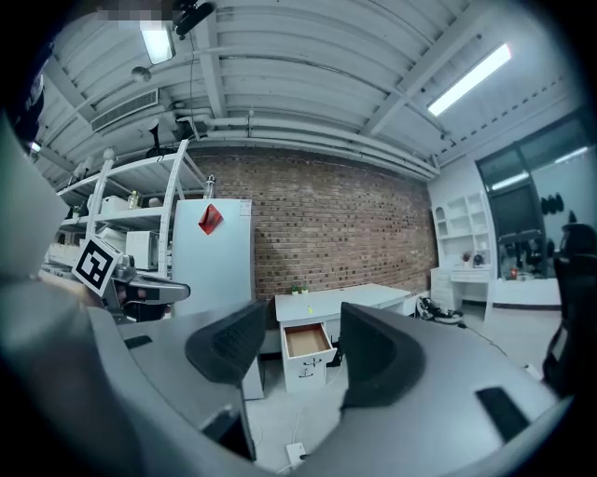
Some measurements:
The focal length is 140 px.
the spot at pixel (237, 121) depth (metres) ... 1.13
drawer visible ... Yep.
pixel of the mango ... Not visible.
